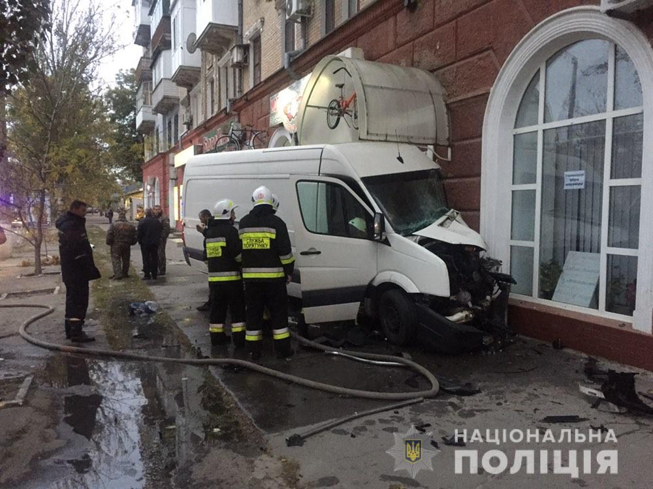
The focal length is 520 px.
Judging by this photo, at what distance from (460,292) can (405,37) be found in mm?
5003

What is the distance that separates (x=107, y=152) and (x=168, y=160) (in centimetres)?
1501

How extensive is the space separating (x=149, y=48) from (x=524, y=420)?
4016cm

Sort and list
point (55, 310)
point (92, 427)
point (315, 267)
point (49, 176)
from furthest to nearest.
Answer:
point (49, 176) > point (55, 310) > point (315, 267) > point (92, 427)

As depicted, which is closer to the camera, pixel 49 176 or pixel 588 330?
pixel 588 330

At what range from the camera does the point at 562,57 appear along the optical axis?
6.25 m

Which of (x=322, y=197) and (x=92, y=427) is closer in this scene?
(x=92, y=427)

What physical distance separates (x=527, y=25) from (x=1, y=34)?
568cm

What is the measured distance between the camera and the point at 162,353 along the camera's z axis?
6.12 meters

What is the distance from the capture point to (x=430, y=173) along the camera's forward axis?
6859 millimetres

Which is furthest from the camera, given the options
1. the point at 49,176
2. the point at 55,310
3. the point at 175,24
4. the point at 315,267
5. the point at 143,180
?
the point at 143,180

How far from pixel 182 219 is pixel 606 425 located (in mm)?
8045

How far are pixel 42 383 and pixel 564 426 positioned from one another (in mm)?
4734

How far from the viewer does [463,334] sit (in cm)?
538

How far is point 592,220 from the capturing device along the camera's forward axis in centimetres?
590

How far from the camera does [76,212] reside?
6.61 meters

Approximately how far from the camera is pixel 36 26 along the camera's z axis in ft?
17.1

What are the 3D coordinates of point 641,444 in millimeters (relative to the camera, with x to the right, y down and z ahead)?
(2184, 1392, 3629)

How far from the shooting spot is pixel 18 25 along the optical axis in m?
5.06

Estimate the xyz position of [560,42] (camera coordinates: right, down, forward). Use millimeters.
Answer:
(2727, -2362, 6098)

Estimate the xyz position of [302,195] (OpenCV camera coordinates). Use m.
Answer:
(-0.31, -0.63, 6.66)

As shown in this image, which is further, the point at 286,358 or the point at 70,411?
the point at 286,358

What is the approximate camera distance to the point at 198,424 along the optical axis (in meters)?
4.09
